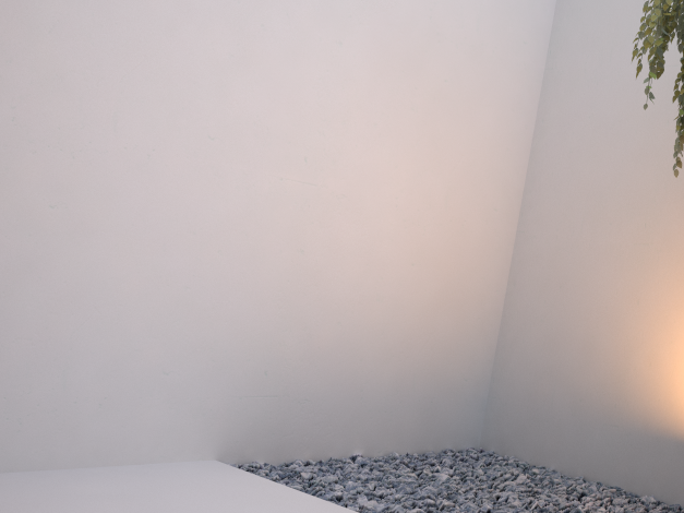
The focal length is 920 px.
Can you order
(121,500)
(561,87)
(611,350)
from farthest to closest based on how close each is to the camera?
(561,87) → (611,350) → (121,500)

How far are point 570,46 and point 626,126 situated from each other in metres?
0.62

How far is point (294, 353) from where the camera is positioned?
13.4 feet

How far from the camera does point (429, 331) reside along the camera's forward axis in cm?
454

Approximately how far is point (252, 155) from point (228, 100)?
0.74ft

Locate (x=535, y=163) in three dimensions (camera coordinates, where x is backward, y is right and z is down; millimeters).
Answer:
(-4809, 967, -494)

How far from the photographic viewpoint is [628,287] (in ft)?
13.9

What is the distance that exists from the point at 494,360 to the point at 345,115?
1.55 meters

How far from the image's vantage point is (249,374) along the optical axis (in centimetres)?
397

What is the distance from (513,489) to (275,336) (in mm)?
1175

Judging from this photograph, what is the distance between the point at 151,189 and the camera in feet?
12.0

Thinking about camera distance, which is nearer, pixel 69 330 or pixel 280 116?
pixel 69 330

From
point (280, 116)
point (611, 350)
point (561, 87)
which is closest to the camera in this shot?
point (280, 116)

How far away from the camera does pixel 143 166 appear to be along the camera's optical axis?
3638 mm

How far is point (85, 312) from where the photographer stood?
141 inches

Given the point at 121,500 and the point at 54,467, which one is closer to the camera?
the point at 121,500

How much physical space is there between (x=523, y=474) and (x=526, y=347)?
73cm

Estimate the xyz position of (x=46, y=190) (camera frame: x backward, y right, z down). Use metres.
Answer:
(-3.46, -0.90, -0.21)

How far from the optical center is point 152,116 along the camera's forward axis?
3.64 m

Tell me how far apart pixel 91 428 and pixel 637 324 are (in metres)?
2.22

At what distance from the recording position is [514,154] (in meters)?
4.77

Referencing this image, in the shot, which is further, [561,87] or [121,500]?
[561,87]

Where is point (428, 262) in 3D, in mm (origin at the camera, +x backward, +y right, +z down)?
(-4486, 398, 29)
